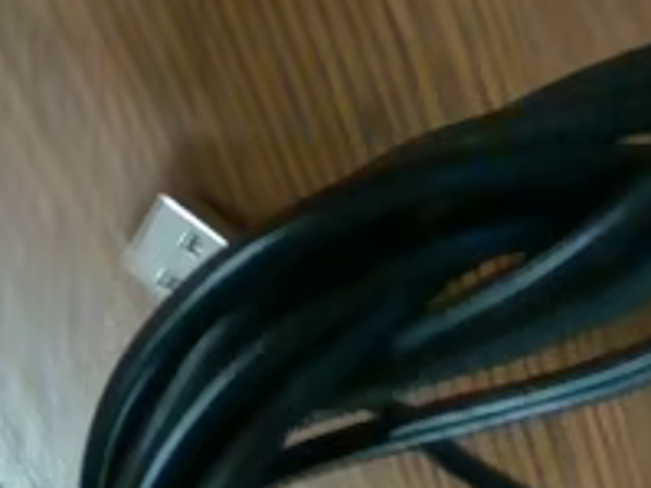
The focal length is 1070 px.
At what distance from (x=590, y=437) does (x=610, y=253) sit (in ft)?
0.245

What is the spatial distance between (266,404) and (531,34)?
0.071m

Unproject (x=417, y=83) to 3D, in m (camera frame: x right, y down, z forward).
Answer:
(0.011, -0.021, 0.141)

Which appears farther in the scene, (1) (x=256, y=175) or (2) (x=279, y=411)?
(1) (x=256, y=175)

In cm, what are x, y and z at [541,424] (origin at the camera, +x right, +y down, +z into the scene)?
(3.1, 2.6, 16.7)

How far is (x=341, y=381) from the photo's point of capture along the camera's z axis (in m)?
0.096

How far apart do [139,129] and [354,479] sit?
64 mm

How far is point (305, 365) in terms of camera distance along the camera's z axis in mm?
94

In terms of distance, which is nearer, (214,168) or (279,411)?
(279,411)

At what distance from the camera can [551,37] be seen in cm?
14.3

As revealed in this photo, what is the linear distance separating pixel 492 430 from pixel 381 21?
64 mm

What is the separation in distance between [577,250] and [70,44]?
6.5 centimetres

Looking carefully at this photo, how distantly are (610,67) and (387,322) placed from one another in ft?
0.214

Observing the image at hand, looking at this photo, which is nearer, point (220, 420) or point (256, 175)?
point (220, 420)

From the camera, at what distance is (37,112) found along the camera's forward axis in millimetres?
130

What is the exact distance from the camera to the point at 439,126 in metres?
0.144

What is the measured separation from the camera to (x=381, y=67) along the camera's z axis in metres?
0.139

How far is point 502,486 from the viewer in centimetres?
17.1

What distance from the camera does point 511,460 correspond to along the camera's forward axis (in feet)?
0.555

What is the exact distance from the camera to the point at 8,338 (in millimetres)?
141

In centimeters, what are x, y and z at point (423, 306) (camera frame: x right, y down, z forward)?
(0.8, 0.5, 9.8)
